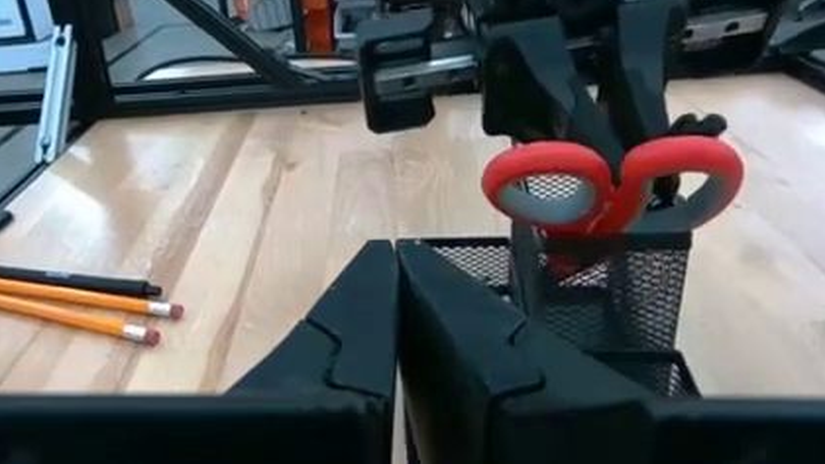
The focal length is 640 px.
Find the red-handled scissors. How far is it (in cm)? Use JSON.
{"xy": [598, 209], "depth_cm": 22.4}
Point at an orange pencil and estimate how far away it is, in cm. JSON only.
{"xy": [110, 327], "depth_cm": 35.9}
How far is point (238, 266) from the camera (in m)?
0.414
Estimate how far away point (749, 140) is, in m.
0.506
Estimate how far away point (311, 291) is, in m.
0.382
